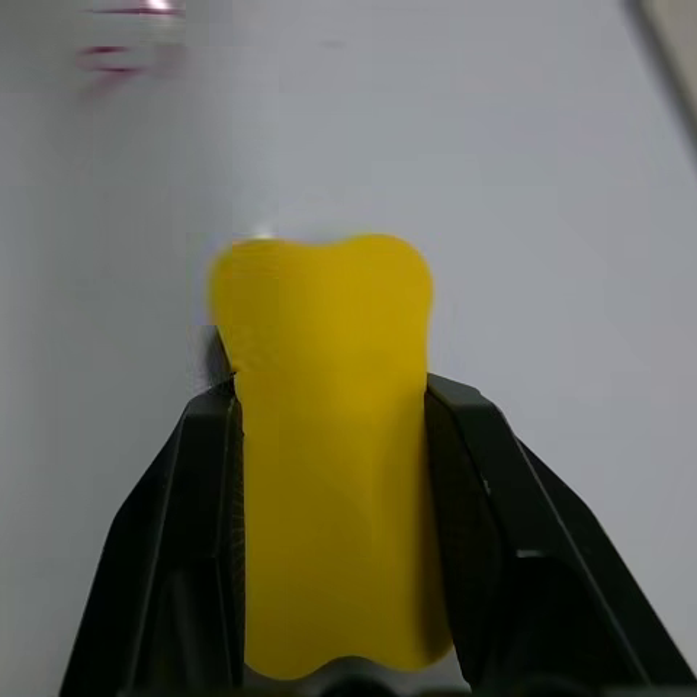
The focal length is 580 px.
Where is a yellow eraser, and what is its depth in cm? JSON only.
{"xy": [327, 450], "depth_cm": 8.6}
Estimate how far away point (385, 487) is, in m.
0.085
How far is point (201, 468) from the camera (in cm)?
7.1
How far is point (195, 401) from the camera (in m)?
0.090
